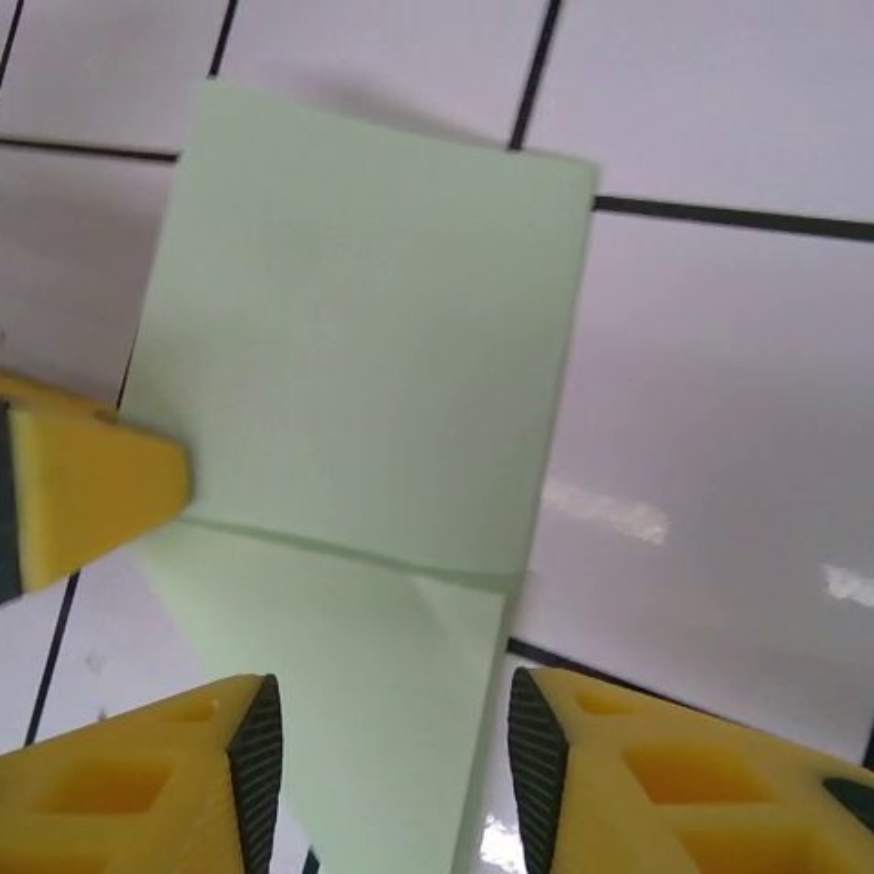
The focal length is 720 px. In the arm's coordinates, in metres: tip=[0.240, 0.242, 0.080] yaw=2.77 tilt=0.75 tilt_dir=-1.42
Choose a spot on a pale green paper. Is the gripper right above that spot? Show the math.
Pale green paper: pixel (350, 350)
Where the gripper would land: (532, 649)
Gap right in the image ≈ -0.038 m
Gap up in the image ≈ 0.070 m
Image right, in the arm's axes = (cos(yaw), sin(yaw)) = (cos(2.77), sin(2.77)) = (-0.932, 0.363)
Image up, in the arm's axes = (-sin(yaw), cos(yaw)) = (-0.363, -0.932)
Move = gap right * image right + gap up * image up = -0.038 * (-0.932, 0.363) + 0.070 * (-0.363, -0.932) = (0.010, -0.079) m
New position = tip + move = (0.240, 0.242) + (0.010, -0.079) = (0.250, 0.163) m
Length of the move = sqrt(0.010^2 + (-0.079)^2) = 0.080 m
Lined up (within 0.02 m)? 0.080 >= 0.02, so no
